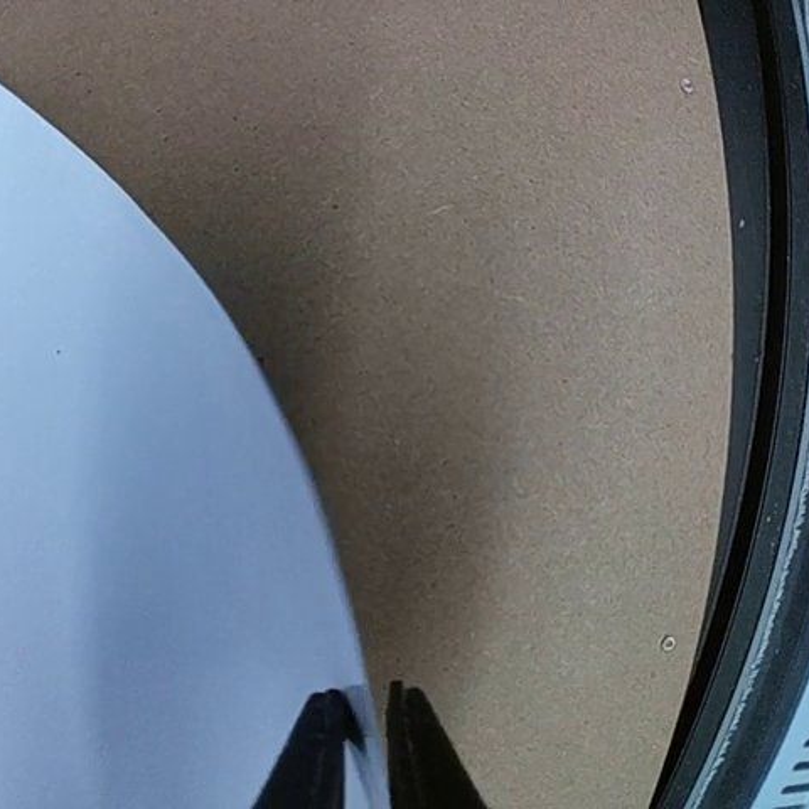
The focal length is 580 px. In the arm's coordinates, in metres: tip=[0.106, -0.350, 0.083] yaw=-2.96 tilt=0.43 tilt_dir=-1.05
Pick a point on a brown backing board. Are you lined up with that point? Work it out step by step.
Brown backing board: pixel (452, 209)
Where the gripper would land: (399, 593)
Error right in the image: about 0.018 m
Error up in the image: about 0.107 m
Image right, in the arm's axes = (cos(yaw), sin(yaw)) = (cos(-2.96), sin(-2.96)) = (-0.984, -0.181)
Image up, in the arm's axes = (-sin(yaw), cos(yaw)) = (0.181, -0.984)
Move = error right * image right + error up * image up = 0.018 * (-0.984, -0.181) + 0.107 * (0.181, -0.984) = (0.002, -0.109) m
Goal = tip + move = (0.106, -0.350) + (0.002, -0.109) = (0.108, -0.459) m
Distance to move = sqrt(0.002^2 + (-0.109)^2) = 0.109 m
Lined up (within 0.02 m)? 0.109 >= 0.02, so no
